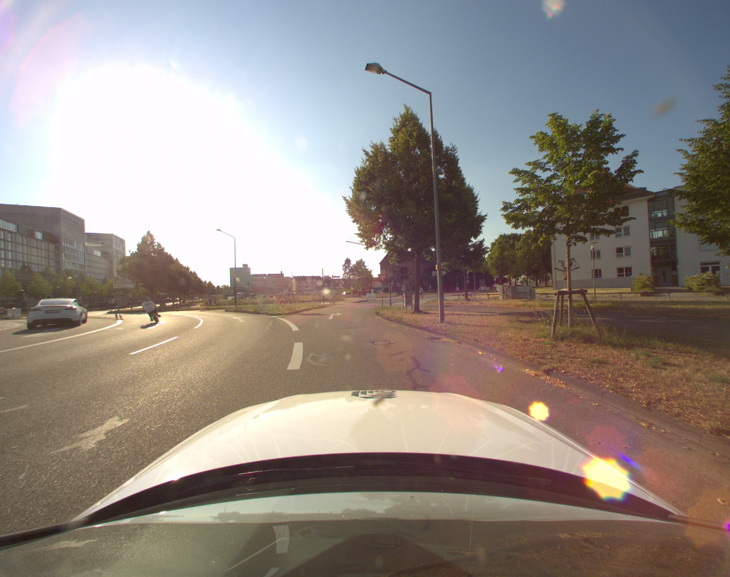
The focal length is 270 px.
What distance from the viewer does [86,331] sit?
43.8ft

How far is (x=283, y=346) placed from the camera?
7.91m

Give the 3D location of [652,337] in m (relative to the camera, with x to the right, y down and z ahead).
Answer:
(6.63, 1.17, 6.41)

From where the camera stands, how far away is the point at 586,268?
39443 millimetres

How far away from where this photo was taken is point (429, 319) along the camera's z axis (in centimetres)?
1243

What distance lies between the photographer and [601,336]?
6358 mm

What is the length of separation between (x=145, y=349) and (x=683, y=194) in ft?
60.0

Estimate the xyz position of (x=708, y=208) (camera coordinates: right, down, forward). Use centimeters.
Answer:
(1152, -264, 929)

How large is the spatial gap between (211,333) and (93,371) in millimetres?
5545

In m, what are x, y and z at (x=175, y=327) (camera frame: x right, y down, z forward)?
(-9.88, 2.03, 13.91)

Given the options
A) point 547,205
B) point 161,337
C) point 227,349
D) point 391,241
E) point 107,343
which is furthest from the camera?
point 391,241

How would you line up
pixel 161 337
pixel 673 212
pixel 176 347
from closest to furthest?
pixel 176 347 < pixel 161 337 < pixel 673 212

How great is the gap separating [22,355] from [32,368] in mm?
2921

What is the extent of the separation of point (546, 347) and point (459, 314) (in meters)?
8.21

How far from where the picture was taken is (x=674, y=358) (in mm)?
4999

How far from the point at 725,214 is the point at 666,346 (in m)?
7.50

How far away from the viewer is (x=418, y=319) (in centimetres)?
1254

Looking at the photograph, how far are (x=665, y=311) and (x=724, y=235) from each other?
3.07m

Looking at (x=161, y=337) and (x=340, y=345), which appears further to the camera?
(x=161, y=337)

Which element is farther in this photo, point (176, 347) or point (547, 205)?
point (176, 347)

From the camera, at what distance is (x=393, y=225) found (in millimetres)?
13322

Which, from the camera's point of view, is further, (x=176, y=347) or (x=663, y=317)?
(x=663, y=317)

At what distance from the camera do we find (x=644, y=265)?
35282 mm
